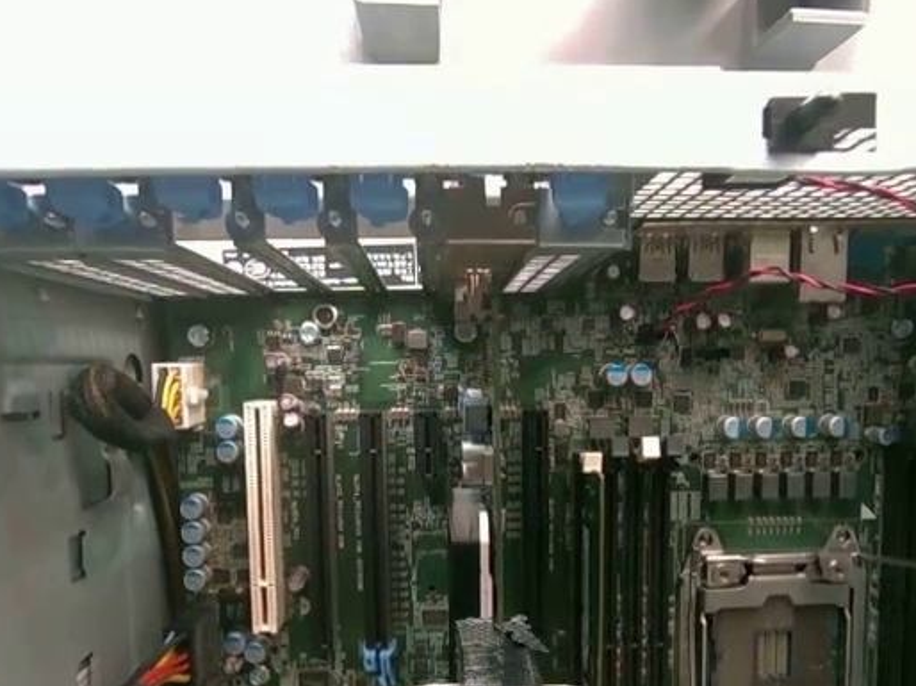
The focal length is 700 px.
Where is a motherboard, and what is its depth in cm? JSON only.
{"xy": [603, 462], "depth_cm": 25.6}
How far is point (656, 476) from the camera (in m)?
0.266
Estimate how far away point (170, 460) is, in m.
0.261
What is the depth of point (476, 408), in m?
0.202
